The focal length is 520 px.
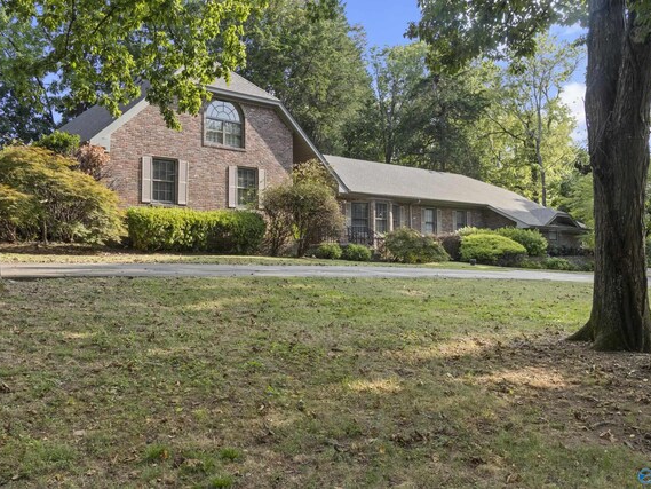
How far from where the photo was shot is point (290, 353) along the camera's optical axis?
5.19 m

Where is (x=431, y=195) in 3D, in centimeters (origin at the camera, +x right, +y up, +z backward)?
(566, 262, -2747)

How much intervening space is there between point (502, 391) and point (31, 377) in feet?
12.9

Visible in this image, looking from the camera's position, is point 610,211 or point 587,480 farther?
point 610,211

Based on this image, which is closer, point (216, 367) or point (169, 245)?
point (216, 367)

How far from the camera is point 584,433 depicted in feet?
11.8

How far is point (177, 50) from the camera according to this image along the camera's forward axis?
34.8ft

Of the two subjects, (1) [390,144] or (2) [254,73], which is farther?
(1) [390,144]

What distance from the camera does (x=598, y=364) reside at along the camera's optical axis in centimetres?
531

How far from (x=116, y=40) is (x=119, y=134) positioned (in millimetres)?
8586

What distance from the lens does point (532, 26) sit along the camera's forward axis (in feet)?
28.4

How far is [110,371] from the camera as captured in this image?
14.6ft

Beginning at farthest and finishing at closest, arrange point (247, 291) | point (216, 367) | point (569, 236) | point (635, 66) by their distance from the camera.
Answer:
point (569, 236)
point (247, 291)
point (635, 66)
point (216, 367)

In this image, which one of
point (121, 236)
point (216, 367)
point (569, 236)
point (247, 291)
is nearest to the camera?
point (216, 367)

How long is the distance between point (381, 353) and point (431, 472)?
7.89ft

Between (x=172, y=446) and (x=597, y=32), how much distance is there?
6266 millimetres

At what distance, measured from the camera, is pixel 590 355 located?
566 centimetres

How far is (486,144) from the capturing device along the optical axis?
4676cm

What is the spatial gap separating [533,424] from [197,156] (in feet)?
61.6

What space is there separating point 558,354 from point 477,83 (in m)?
40.1

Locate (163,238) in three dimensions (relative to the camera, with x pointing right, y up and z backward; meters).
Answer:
(-5.45, 0.19, -17.39)

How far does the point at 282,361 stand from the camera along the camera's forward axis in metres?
4.92

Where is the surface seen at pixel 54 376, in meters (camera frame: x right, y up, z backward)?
(-2.23, -1.08, -4.27)
